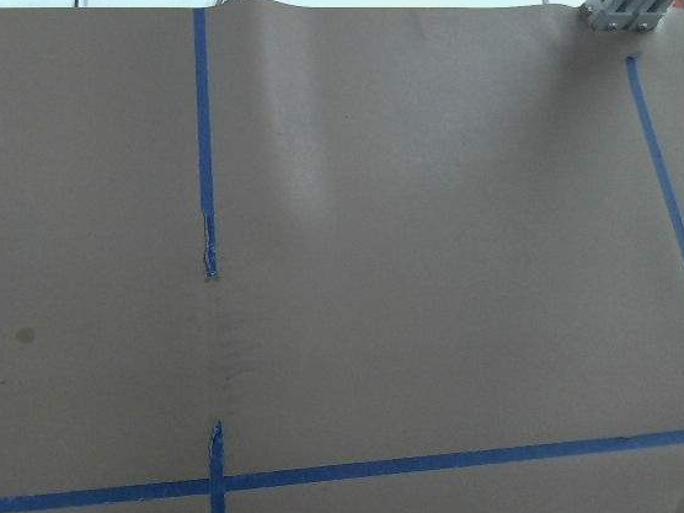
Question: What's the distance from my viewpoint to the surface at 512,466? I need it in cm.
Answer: 41.8

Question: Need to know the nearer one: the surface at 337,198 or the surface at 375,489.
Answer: surface at 375,489

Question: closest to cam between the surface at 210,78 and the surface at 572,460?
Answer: surface at 572,460

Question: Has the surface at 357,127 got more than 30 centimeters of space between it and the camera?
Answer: yes

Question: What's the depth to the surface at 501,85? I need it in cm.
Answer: 53.0

